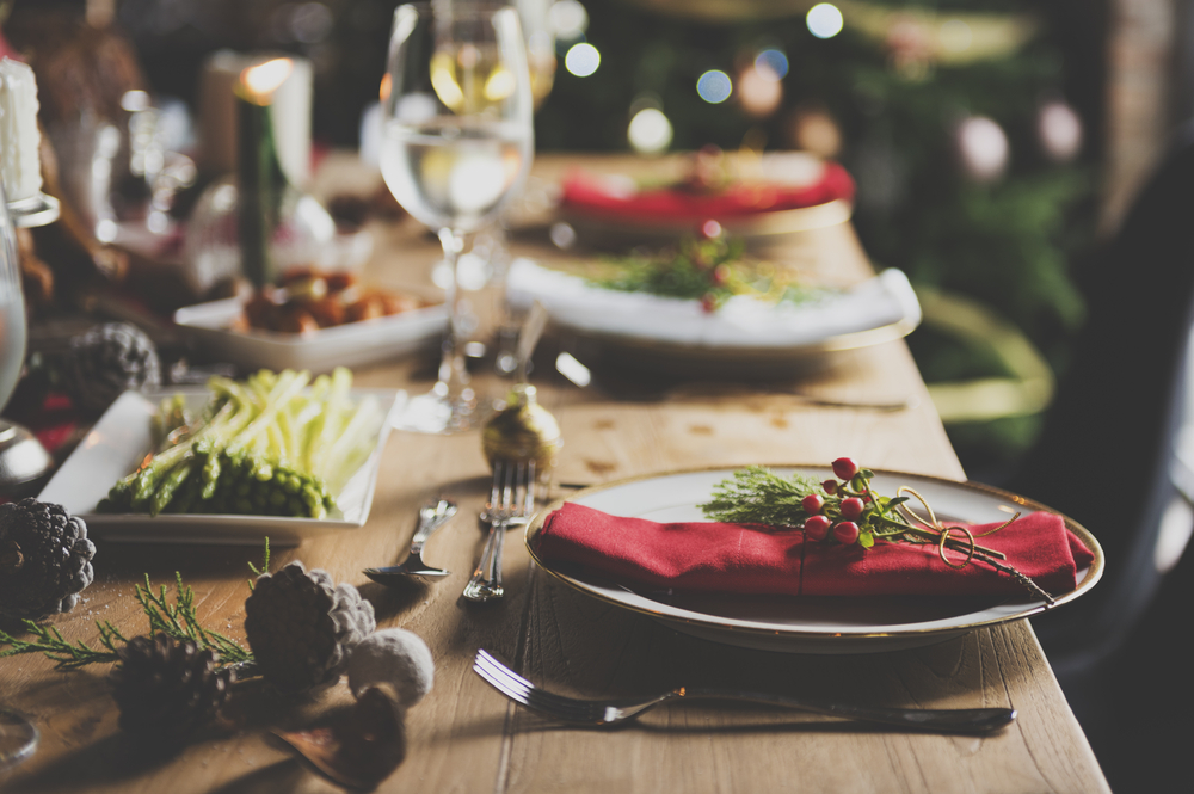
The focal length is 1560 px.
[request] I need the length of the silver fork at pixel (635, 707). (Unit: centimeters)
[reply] ~22.7 cm
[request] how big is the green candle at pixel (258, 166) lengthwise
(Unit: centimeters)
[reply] ~17.1 cm
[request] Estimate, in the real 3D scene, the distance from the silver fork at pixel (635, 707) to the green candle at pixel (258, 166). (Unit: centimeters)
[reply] ~68.4 cm
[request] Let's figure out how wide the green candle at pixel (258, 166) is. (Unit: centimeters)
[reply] ~3.7 cm
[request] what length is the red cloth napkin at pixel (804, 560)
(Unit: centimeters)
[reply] ~24.8 cm
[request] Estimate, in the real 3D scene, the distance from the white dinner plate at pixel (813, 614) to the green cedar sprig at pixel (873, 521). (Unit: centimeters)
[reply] ~6.4 cm
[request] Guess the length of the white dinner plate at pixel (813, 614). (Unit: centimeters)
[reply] ~25.0 cm
